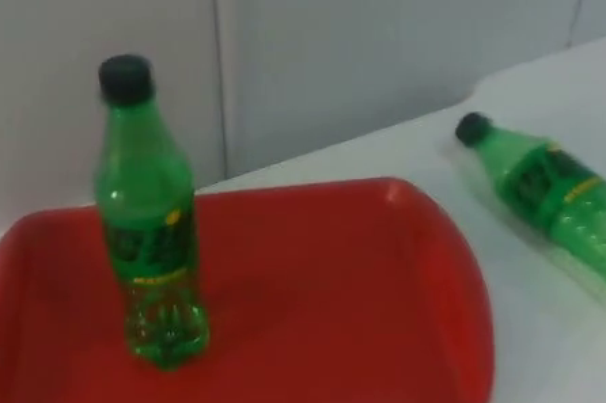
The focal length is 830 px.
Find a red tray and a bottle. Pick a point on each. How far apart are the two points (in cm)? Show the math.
Red tray: at (347, 297), depth: about 65.7 cm
Bottle: at (549, 189), depth: about 66.8 cm
Offset in the image plane: about 18.4 cm
Depth offset = 66.8 - 65.7 = 1.1 cm
Total distance = sqrt(offset in the image plane^2 + depth offset^2) = sqrt(18.4^2 + 1.1^2) = 18.4 cm
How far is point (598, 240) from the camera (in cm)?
63.8
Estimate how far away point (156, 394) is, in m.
0.597
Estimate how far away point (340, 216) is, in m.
0.722
